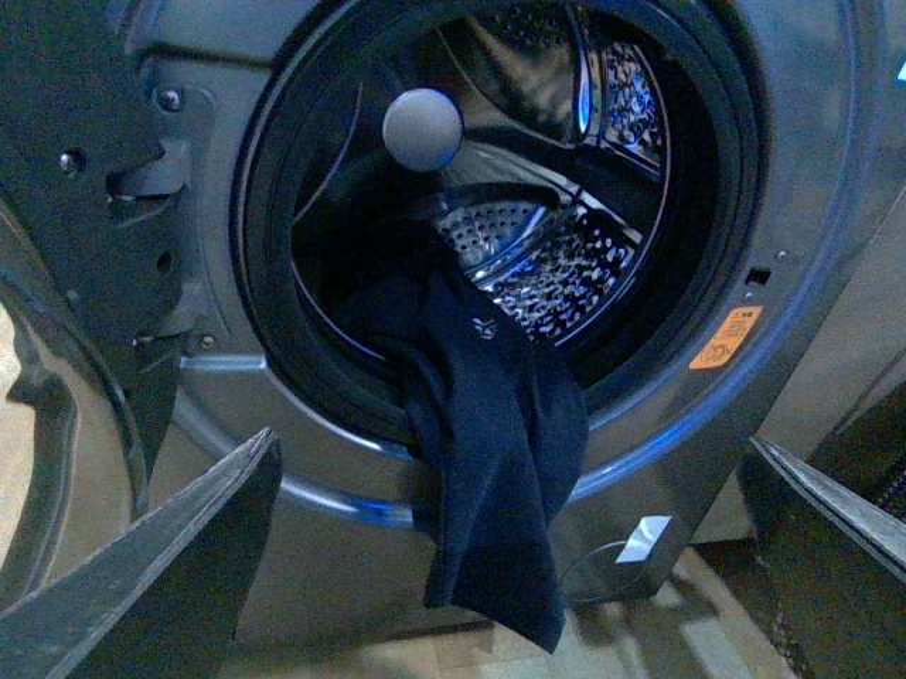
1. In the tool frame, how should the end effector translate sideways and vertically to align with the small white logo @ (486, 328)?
Right by 22 mm, down by 184 mm.
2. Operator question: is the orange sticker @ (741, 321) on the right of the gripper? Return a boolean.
True
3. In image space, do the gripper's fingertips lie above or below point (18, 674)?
Above.
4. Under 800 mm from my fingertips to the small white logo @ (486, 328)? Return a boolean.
True
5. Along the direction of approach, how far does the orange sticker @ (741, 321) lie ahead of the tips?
325 mm.
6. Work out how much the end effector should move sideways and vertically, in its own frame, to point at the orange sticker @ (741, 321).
Right by 224 mm, down by 142 mm.
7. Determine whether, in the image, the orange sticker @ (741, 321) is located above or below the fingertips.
Above.
